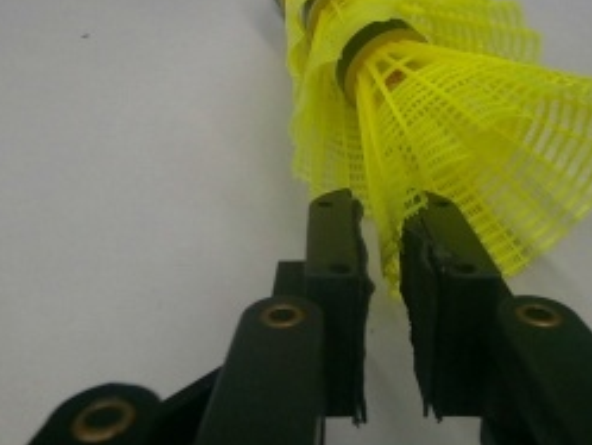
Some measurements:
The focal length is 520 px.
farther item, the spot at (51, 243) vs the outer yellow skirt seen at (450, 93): spot at (51, 243)
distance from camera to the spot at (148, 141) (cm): 16.2
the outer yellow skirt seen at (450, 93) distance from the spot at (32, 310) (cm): 11.2
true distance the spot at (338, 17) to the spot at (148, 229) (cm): 7.6
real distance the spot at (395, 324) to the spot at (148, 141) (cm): 9.3
